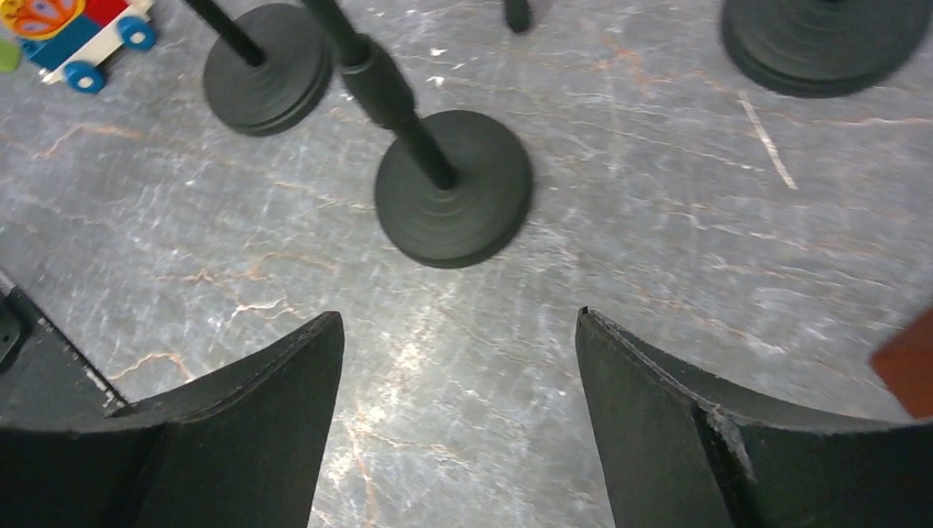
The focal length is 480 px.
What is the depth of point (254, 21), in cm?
38.6
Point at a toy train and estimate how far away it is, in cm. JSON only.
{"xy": [69, 32], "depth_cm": 40.2}
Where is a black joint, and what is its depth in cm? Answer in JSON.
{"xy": [374, 79], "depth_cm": 18.9}
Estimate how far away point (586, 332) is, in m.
0.137
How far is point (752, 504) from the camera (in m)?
0.062
